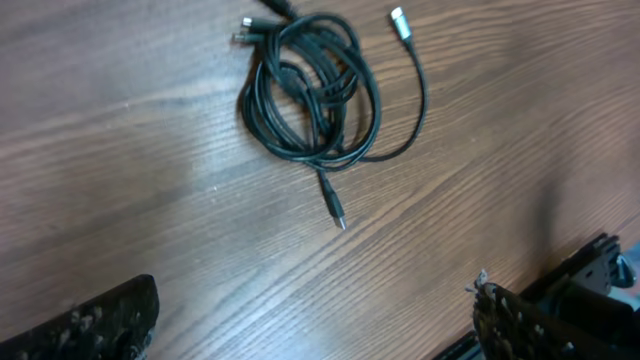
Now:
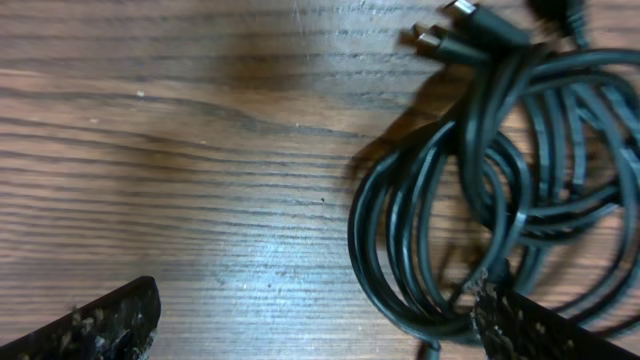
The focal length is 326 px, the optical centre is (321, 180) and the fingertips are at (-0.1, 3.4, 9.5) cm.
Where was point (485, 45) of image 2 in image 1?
[260, 31]
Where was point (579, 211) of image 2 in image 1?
[342, 84]
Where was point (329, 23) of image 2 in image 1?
[197, 47]
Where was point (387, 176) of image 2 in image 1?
[249, 95]
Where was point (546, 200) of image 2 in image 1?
[327, 85]
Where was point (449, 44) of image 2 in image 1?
[248, 36]
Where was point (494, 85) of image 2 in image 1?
[268, 44]
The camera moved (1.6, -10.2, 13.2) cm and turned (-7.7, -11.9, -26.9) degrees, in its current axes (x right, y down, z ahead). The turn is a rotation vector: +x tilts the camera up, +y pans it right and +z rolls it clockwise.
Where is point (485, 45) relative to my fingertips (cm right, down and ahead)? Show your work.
Match in image 1: (260, 31)
Lens distortion: small
With the camera's turn undone = (260, 31) rotated by (7.7, 11.9, 26.9) degrees = (415, -22)
Disparity in x = 415 - 485 = -70 px
Pixels from centre = 415 - 321 = 94 px
Depth = (focal length × move right - pixels from centre × move ahead) / disparity = (326 × 1.6 - 94 × 13.2) / (-70) = (521.6 - 1240.8) / (-70) = -719.2 / (-70) = 10.3 cm
Right of the camera = (x - centre x) × depth / focal length = (485 - 321) × 10.3 / 326 = 5.2 cm
Down from the camera = (y - centre y) × depth / focal length = (45 - 180) × 10.3 / 326 = -4.3 cm
From the fingertips = (right, down, depth) - fingertips = (5.2, -4.3, 10.3) - (-0.1, 3.4, 9.5) = (5.3, -7.7, 0.8) cm
Between the fingers? no
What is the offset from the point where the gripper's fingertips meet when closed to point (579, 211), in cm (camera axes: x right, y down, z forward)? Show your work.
Match in image 1: (342, 84)
Lens distortion: small
With the camera's turn undone = (342, 84) rotated by (7.7, 11.9, 26.9) degrees = (469, 68)
Disparity in y = 68 - 211 = -143 px
Pixels from centre = 68 - 180 = -112 px
Depth = (focal length × move down - pixels from centre × move ahead) / disparity = (326 × (-10.2) - (-112) × 13.2) / (-143) = (-3325.2 - (-1478.4)) / (-143) = -1846.8 / (-143) = 12.9 cm
Right of the camera ≈ 10.4 cm
Down from the camera ≈ 1.2 cm
From the fingertips = (right, down, depth) - fingertips = (10.4, 1.2, 12.9) - (-0.1, 3.4, 9.5) = (10.5, -2.2, 3.4) cm
Between the fingers? no
